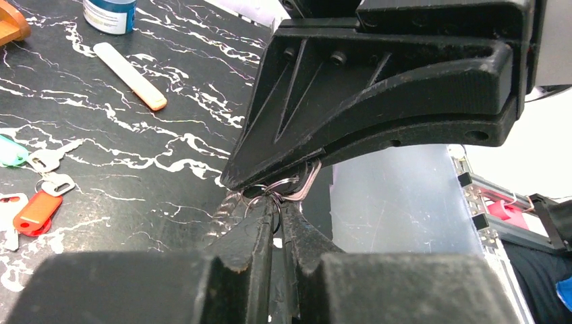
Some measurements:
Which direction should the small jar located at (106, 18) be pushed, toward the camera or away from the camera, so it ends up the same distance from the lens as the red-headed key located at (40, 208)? Toward the camera
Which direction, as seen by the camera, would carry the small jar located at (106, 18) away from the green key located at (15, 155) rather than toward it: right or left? Right
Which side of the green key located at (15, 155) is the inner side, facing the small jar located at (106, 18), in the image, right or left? Right
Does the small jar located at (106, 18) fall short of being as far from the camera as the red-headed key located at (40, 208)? No
